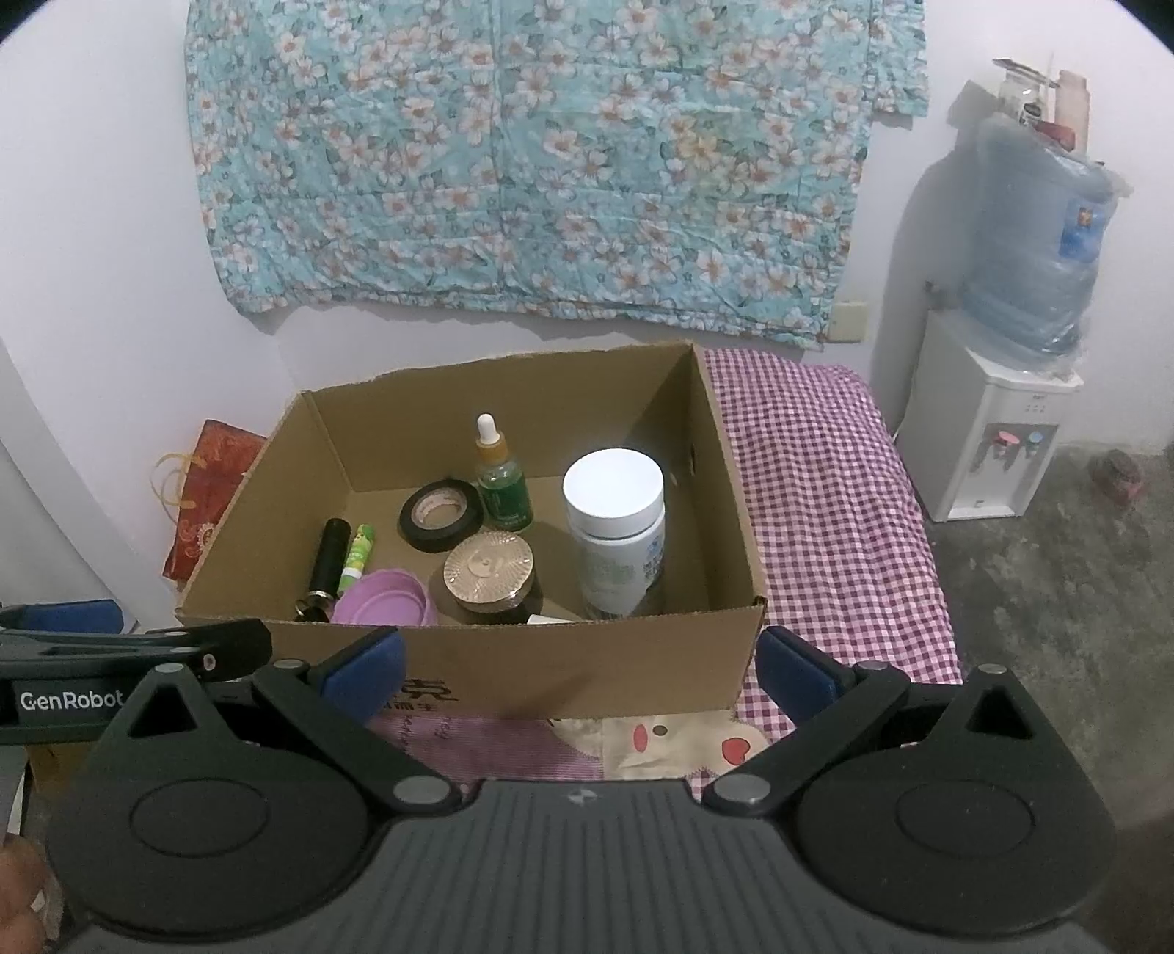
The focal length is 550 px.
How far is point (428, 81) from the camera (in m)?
0.674
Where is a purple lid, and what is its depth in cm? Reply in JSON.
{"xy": [385, 598], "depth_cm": 36.3}
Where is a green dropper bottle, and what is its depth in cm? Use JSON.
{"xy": [502, 484], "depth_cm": 36.8}
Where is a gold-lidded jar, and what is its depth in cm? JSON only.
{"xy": [491, 576], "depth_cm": 32.4}
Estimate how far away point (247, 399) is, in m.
1.008
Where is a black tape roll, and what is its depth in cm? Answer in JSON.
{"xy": [440, 514], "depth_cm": 42.3}
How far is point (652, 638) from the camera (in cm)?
22.5
